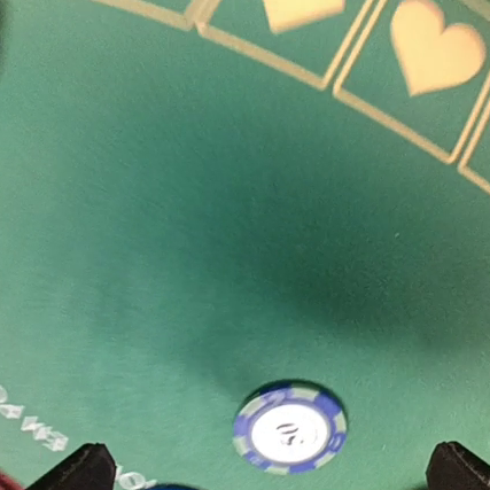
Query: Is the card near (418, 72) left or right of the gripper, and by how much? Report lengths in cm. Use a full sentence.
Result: To be in line with the card near (418, 72), the fingertips should slide 4.4 cm to the right.
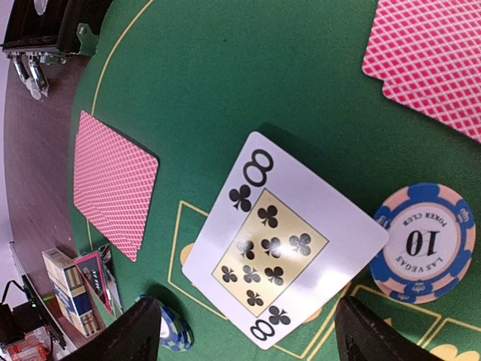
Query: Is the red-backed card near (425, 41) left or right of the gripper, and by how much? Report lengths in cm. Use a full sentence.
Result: To be in line with the red-backed card near (425, 41), the fingertips should slide 6.0 cm to the right.
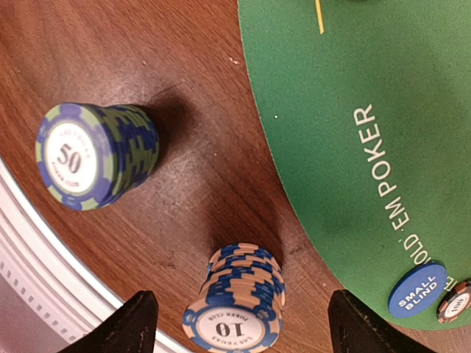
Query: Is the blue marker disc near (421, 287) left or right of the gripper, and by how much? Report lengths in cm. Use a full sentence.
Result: To be in line with the blue marker disc near (421, 287), the fingertips should slide 12.0 cm to the right.
